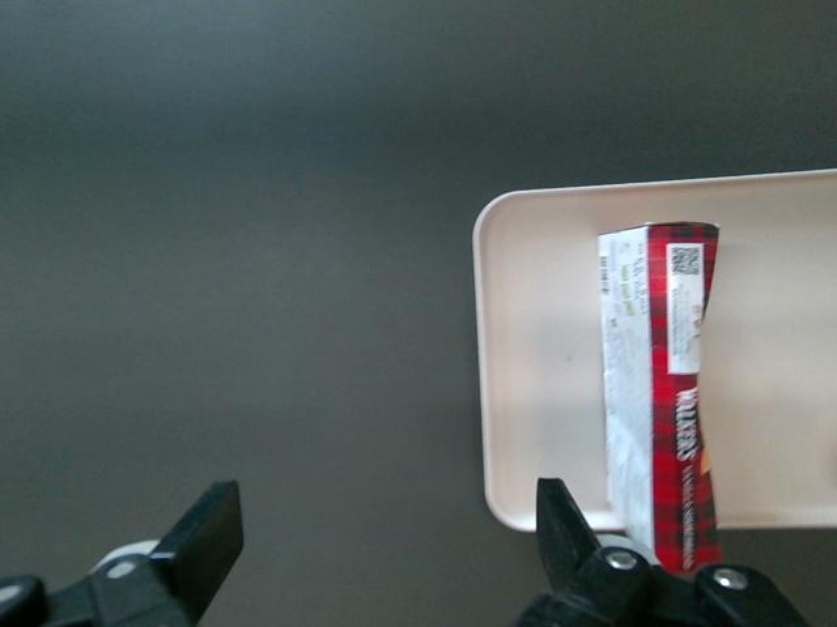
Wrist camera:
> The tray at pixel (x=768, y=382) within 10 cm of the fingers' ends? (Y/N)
N.
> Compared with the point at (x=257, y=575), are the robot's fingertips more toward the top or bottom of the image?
Top.
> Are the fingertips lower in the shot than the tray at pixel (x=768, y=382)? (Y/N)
Y.
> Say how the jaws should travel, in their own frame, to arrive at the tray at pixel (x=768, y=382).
Right: 27.6 cm / down: 3.1 cm / forward: 21.5 cm.
